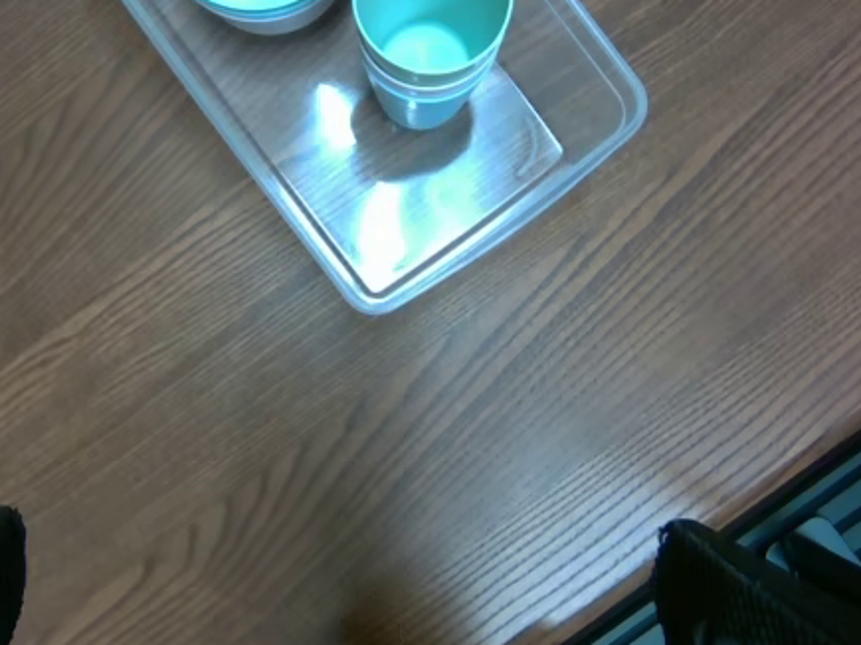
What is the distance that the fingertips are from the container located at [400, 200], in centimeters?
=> about 34.8 centimeters
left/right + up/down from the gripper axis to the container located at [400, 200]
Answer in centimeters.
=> right: 3.8 centimeters, down: 4.9 centimeters
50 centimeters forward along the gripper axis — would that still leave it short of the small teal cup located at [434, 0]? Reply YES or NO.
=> NO
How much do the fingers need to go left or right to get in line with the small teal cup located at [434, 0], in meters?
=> right: 0.051 meters
